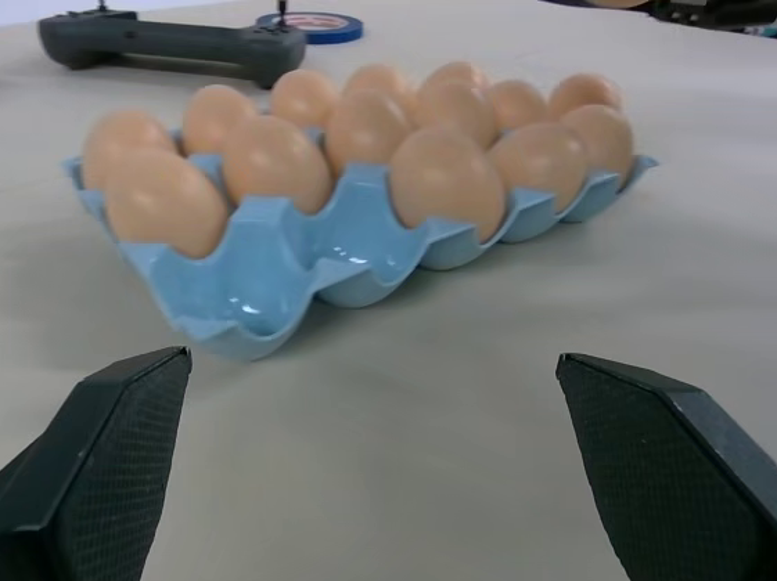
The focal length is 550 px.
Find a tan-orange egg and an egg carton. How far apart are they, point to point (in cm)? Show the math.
Tan-orange egg: pixel (161, 199), depth ≈ 18.7 cm
Egg carton: pixel (241, 298), depth ≈ 19.1 cm
Offset in the image plane ≈ 4.3 cm
Depth offset = 19.1 - 18.7 = 0.4 cm
Total distance = √(offset in the image plane² + depth offset²) = √(4.3² + 0.4²) = 4.3 cm
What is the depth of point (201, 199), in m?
0.19
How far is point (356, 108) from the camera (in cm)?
23.1
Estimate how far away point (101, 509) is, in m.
0.07
